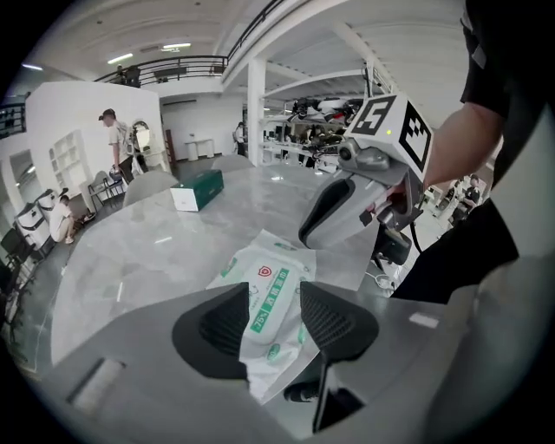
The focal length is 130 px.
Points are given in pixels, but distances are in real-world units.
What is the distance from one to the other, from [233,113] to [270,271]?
6.226 metres

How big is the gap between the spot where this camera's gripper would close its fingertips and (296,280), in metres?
0.058

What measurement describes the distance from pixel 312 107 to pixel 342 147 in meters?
1.624

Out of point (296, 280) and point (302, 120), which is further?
point (302, 120)

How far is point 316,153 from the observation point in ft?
4.373

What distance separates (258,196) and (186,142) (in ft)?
18.793

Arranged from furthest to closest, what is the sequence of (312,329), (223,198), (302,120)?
1. (302,120)
2. (223,198)
3. (312,329)

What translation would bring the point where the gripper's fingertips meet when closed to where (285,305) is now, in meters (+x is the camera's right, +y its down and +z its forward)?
(0.002, 0.046, 0.022)

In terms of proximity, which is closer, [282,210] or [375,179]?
[375,179]

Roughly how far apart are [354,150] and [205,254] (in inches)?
11.32

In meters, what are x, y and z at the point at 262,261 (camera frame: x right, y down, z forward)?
(-0.020, 0.060, 0.178)

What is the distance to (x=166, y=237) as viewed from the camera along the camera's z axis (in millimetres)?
251

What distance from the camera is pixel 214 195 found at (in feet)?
1.339

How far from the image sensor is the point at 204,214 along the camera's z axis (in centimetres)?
33.2

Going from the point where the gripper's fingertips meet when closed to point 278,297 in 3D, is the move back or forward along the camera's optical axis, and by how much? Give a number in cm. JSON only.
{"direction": "forward", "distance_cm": 2.9}

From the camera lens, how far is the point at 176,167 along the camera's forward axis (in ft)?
12.143

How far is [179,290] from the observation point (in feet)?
0.538

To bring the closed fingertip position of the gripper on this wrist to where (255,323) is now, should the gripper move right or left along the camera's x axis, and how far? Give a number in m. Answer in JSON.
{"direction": "left", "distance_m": 0.030}

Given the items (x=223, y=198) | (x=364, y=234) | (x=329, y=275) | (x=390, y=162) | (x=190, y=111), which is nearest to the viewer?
(x=390, y=162)

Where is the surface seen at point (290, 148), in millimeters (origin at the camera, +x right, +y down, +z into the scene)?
(195, -972, 1674)

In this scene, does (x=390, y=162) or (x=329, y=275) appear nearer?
(x=390, y=162)

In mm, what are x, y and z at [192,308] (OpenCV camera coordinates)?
(-39, 41, 47)

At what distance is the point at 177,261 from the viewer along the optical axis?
0.673ft

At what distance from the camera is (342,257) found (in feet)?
0.783

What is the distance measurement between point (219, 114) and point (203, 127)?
2.705ft

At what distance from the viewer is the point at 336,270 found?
0.698ft

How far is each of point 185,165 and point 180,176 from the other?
56.99 inches
